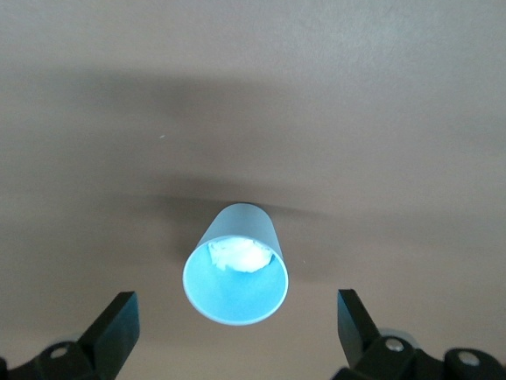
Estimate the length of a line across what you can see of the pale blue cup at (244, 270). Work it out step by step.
Actual size ≈ 7.4 cm
Edge pixels: (200, 241), (286, 297)
Size in pixels = √((286 − 200)² + (297 − 241)²) = 103 px
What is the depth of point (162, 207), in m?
0.314
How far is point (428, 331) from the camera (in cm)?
34.7
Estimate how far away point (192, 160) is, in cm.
29.8
